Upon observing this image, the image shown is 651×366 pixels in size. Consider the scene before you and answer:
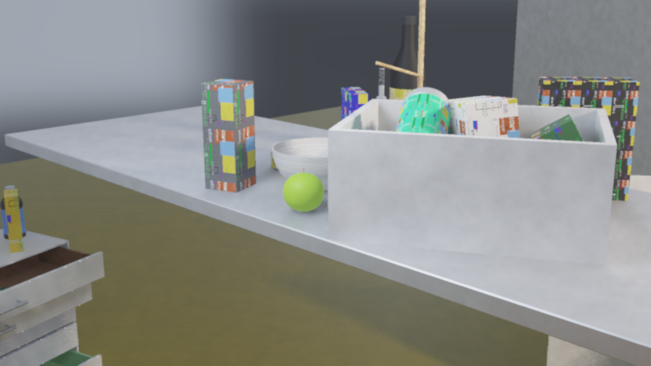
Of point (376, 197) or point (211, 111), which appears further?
point (211, 111)

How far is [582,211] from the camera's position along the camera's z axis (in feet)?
3.600

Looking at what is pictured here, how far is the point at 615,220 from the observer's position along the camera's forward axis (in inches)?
51.32

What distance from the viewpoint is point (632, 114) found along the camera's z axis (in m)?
1.371

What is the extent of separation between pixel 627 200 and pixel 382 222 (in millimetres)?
506

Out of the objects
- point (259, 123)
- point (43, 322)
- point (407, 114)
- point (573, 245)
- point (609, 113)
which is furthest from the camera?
point (43, 322)

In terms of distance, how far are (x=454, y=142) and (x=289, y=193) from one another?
32.5cm

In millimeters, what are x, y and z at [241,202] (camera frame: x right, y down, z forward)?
(-148, 35, 1405)

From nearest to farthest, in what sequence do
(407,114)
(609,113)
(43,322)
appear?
(407,114) < (609,113) < (43,322)

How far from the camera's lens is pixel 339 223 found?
1.201 meters

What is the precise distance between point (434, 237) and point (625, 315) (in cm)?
30.5

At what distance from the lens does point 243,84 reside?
1448mm

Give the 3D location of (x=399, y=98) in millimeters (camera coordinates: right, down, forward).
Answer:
(158, -181, 1707)

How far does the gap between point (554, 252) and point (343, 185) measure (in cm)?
31.6

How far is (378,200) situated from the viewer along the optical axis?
1174 mm

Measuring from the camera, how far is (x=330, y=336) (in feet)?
9.599

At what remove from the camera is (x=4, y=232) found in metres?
2.579

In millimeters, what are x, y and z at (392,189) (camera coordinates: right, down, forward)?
(98, 10, 1164)

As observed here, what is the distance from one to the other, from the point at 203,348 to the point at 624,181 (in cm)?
182.7

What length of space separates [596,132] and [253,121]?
61.0 cm

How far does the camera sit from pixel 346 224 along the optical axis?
1.198 metres

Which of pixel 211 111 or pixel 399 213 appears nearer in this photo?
pixel 399 213
